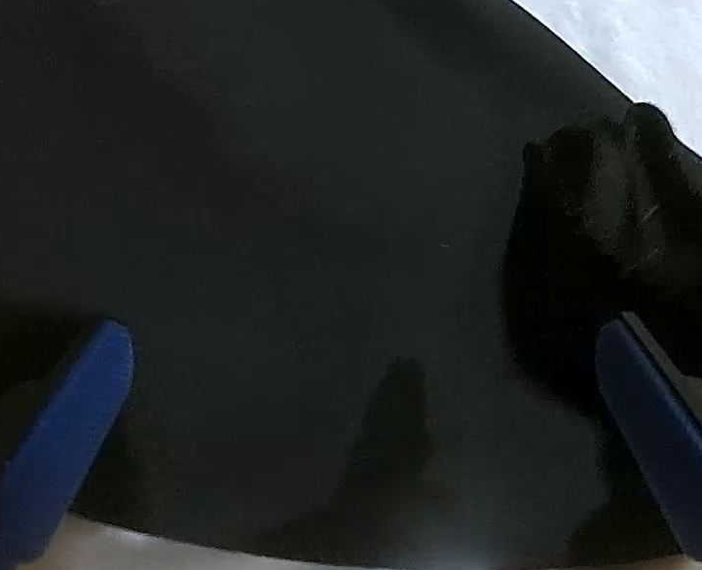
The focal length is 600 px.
### Tell me the distance from the camera to pixel (591, 8).
Options: 95mm | 148mm | 230mm
230mm

### Has pixel (46, 39) got more than 210mm of space between it and the camera?
Options: No | Yes
No

### How far is pixel (123, 513) to pixel (7, 53)?
Options: 73mm | 125mm
125mm

### How far back from the lens is pixel (89, 53)?
Options: 454mm | 258mm | 147mm
147mm

